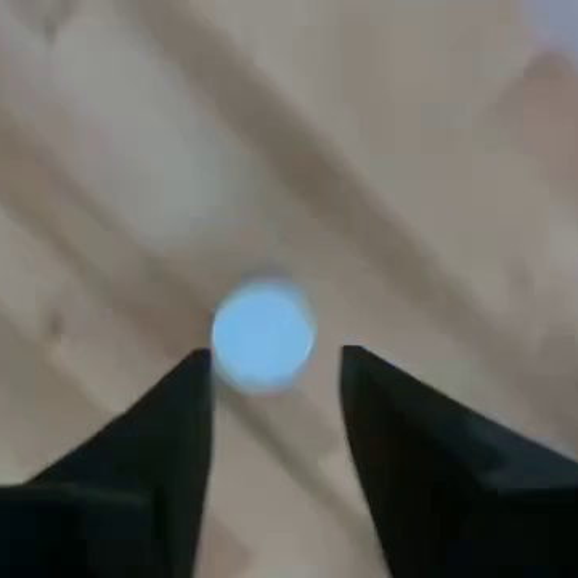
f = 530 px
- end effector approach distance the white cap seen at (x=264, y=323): 3.5 centimetres
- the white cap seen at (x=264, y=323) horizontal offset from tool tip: 0.3 centimetres to the left
